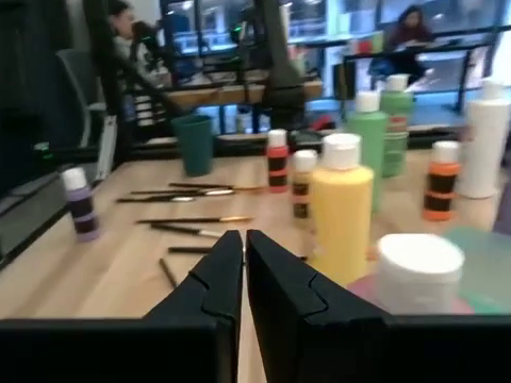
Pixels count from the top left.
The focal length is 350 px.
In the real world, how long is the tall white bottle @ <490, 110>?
roughly 6.4 in
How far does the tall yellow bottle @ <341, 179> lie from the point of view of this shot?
roughly 10.2 in
